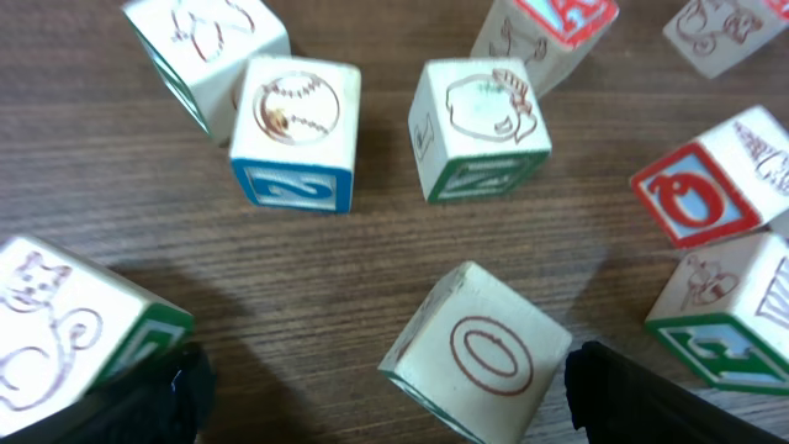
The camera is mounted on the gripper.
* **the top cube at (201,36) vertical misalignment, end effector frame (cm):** up 7.0
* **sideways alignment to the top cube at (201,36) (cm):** left 5.3
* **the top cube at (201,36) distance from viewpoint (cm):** 11.0
